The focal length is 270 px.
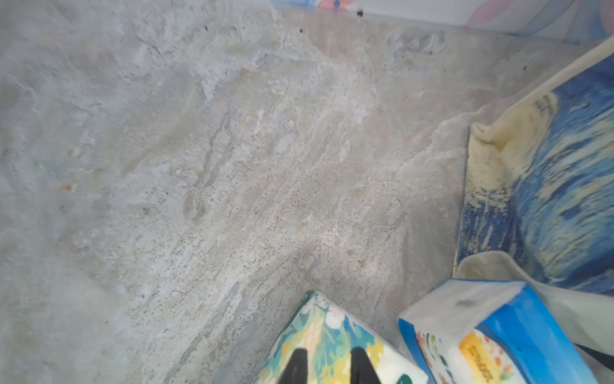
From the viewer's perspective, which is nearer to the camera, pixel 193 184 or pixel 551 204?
pixel 551 204

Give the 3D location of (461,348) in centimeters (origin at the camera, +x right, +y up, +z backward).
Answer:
(8.1, -7.6, -13.0)

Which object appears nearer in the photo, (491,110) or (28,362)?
(28,362)

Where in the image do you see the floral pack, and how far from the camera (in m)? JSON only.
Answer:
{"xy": [326, 319], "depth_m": 0.163}

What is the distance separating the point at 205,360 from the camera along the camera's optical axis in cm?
20.4

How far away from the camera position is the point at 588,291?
12.9cm

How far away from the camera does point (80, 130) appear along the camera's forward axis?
9.87 inches

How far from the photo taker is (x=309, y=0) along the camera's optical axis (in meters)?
0.31

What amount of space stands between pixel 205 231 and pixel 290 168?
0.289 ft

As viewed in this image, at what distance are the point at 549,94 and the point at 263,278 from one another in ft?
0.82

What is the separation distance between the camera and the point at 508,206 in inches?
7.87

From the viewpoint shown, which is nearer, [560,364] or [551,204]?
[560,364]

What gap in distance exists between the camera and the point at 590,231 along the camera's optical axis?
0.439 feet

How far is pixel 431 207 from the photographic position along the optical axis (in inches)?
9.53

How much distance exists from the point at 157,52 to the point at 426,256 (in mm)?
307

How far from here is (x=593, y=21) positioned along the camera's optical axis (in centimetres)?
29.9

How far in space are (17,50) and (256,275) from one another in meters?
0.28

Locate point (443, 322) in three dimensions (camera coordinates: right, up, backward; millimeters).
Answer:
(84, -75, -155)
